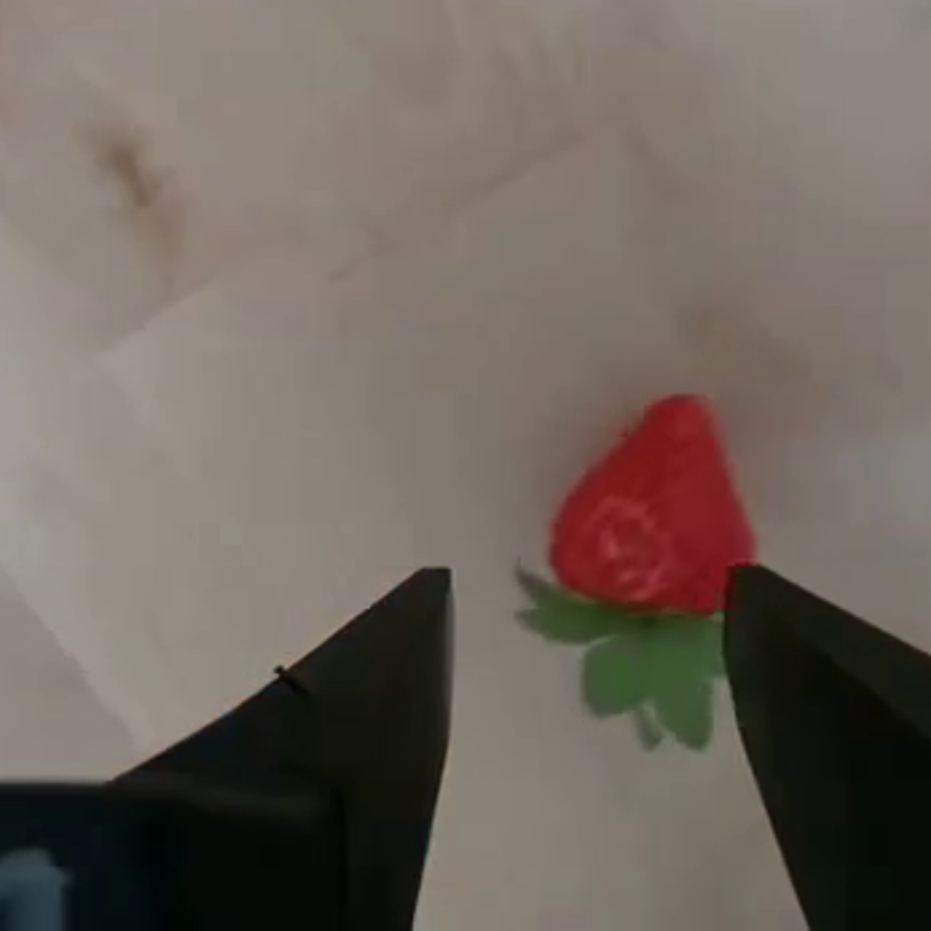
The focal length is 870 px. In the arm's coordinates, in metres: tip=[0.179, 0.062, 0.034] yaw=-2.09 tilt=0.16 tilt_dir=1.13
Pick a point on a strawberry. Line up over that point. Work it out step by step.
Strawberry: at (653, 511)
Going straight down, the gripper lands at: (600, 519)
Gap right in the picture ≈ 0.008 m
Gap up in the picture ≈ 0.001 m
Picture right, in the arm's axes = (cos(yaw), sin(yaw)) = (cos(-2.09), sin(-2.09)) = (-0.496, -0.868)
Picture up, in the arm's axes = (-sin(yaw), cos(yaw)) = (0.868, -0.496)
Move = gap right * picture right + gap up * picture up = 0.008 * (-0.496, -0.868) + 0.001 * (0.868, -0.496) = (-0.003, -0.007) m
Target = tip + move = (0.179, 0.062) + (-0.003, -0.007) = (0.176, 0.055) m
Length of the move = sqrt((-0.003)^2 + (-0.007)^2) = 0.008 m
Lined up before the move (within 0.02 m)? 0.008 < 0.02, so yes
